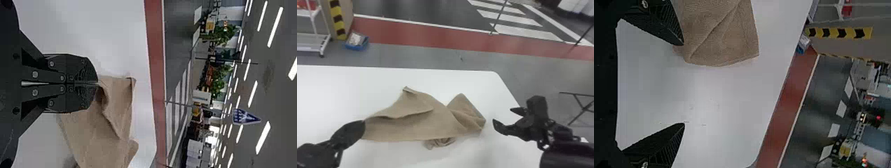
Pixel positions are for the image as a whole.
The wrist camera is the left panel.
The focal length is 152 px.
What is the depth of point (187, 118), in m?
7.999
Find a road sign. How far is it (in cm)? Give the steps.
Pixel: (245, 116)
Edge pixels: (232, 116), (255, 116)
Size in pixels = 255 - 232 = 23 px
Physical size ≈ 43.1 cm
Distance from the camera = focal length * physical size / size in pixels = 152 * 43.1 / 23 = 284.8 cm
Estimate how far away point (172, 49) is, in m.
3.859
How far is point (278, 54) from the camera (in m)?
4.496
